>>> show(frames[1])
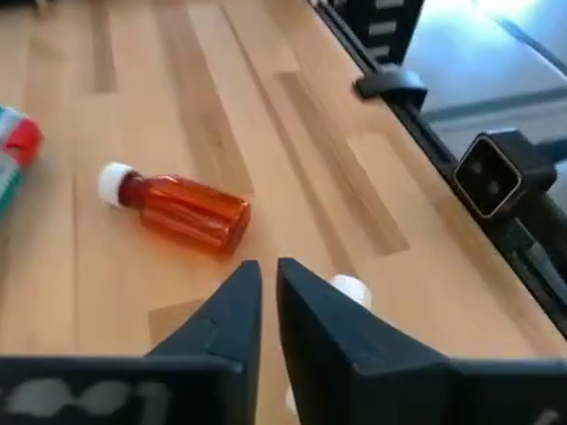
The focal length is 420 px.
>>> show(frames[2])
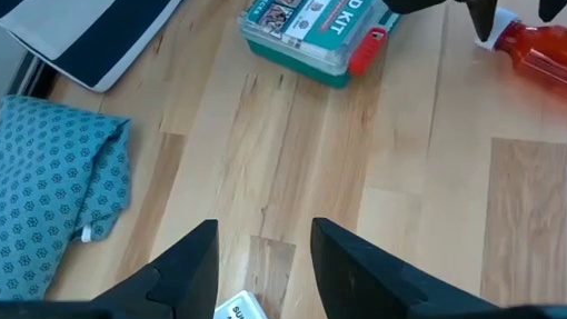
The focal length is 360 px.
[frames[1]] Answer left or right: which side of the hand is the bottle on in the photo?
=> Left
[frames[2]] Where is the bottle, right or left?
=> Right
